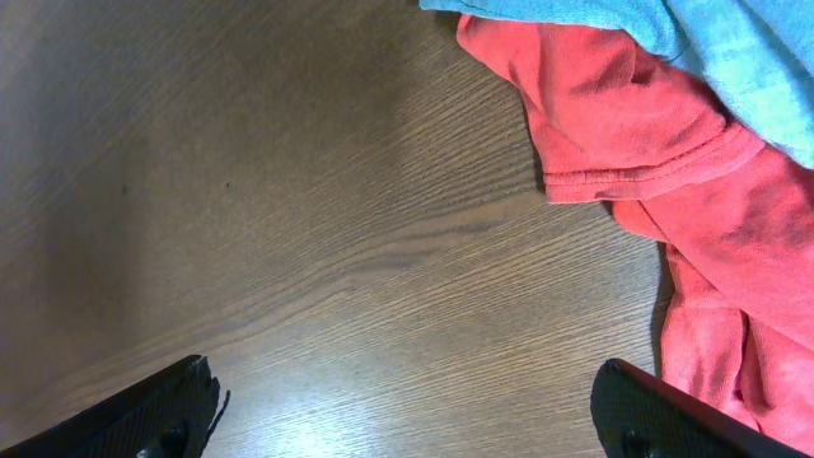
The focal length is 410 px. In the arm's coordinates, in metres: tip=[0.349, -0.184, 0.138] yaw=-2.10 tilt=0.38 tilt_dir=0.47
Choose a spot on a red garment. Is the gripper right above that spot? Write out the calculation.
Red garment: at (640, 140)
Where the gripper would land: (489, 234)
Error right in the image ≈ 0.065 m
Error up in the image ≈ 0.053 m
Image right, in the arm's axes = (cos(yaw), sin(yaw)) = (cos(-2.10), sin(-2.10)) = (-0.505, -0.863)
Image up, in the arm's axes = (-sin(yaw), cos(yaw)) = (0.863, -0.505)
Move = error right · image right + error up · image up = 0.065 · (-0.505, -0.863) + 0.053 · (0.863, -0.505) = (0.013, -0.083) m
Goal = tip + move = (0.349, -0.184) + (0.013, -0.083) = (0.362, -0.267) m
Length of the move = √(0.013² + (-0.083)²) = 0.084 m
Lined up (within 0.02 m)? 0.084 ≥ 0.02, so no
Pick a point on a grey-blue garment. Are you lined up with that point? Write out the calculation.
Grey-blue garment: at (739, 42)
Where the gripper would land: (489, 234)
Error right in the image ≈ 0.088 m
Error up in the image ≈ 0.086 m
Image right, in the arm's axes = (cos(yaw), sin(yaw)) = (cos(-2.10), sin(-2.10)) = (-0.505, -0.863)
Image up, in the arm's axes = (-sin(yaw), cos(yaw)) = (0.863, -0.505)
Move = error right · image right + error up · image up = 0.088 · (-0.505, -0.863) + 0.086 · (0.863, -0.505) = (0.030, -0.119) m
Goal = tip + move = (0.349, -0.184) + (0.030, -0.119) = (0.379, -0.303) m
Length of the move = √(0.030² + (-0.119)²) = 0.123 m
Lined up (within 0.02 m)? 0.123 ≥ 0.02, so no
